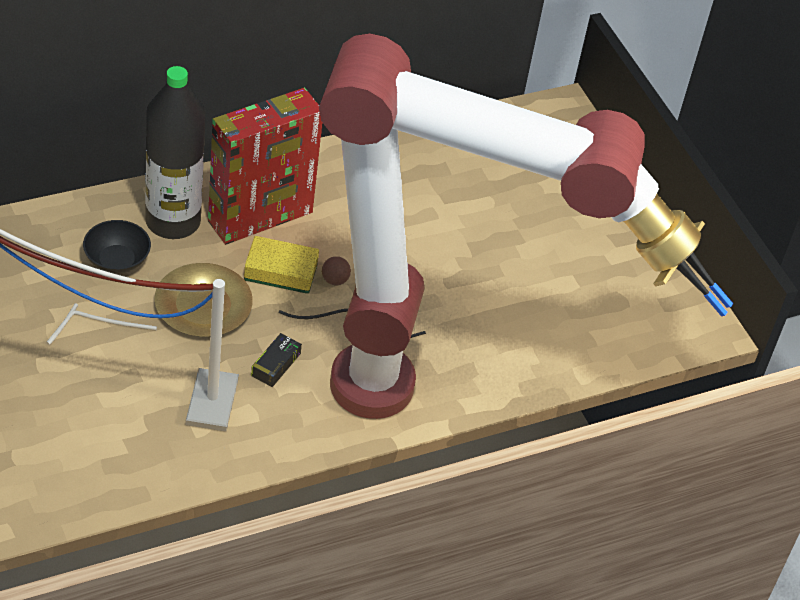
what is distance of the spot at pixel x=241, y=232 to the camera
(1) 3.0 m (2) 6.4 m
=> 1
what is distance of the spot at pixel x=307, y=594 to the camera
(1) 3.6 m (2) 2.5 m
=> 2
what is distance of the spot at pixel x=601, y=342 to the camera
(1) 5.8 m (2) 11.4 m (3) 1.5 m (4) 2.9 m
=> 4
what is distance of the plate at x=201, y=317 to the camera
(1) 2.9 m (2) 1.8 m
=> 1
